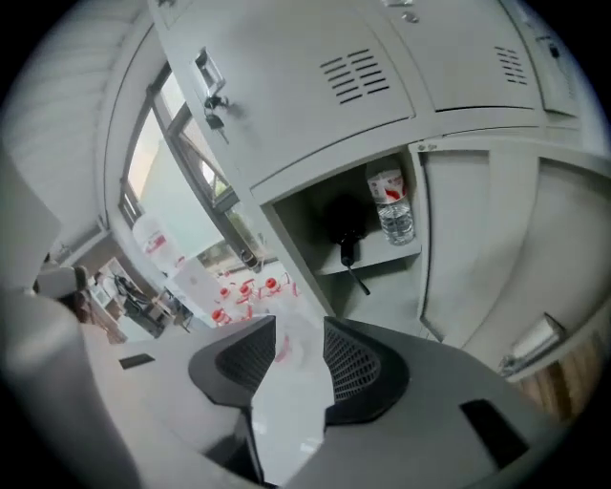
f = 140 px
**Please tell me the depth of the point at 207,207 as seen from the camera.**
~114.7 centimetres

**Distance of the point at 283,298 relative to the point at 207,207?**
~105.4 centimetres

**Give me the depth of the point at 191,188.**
~106.7 centimetres

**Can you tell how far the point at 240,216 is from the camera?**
~130.9 centimetres

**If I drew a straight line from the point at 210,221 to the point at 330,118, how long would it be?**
~153.8 centimetres

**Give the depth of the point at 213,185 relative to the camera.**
~118.4 centimetres

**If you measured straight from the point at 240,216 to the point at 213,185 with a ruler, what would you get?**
~39.7 centimetres

